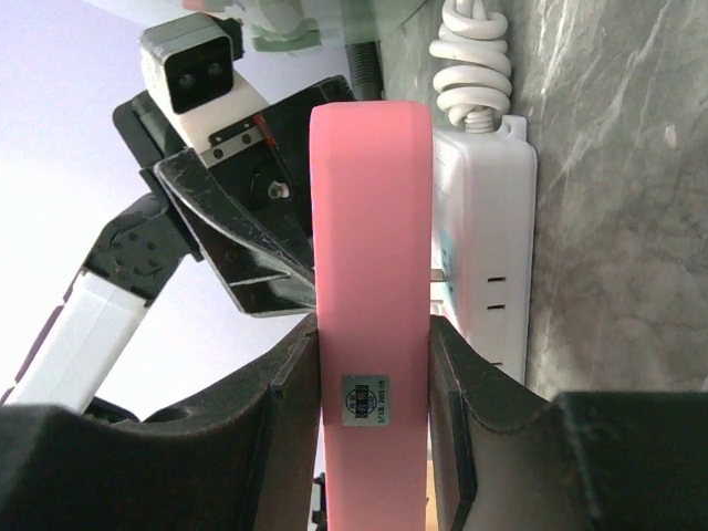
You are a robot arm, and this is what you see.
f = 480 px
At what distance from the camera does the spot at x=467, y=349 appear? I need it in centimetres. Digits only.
10.8
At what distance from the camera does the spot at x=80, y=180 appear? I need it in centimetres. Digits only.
76.3
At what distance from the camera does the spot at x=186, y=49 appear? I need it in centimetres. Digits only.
25.5
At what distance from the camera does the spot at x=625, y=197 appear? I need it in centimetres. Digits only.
12.6
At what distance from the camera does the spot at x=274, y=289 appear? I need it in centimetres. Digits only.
28.5
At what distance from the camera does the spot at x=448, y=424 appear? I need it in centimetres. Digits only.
8.4
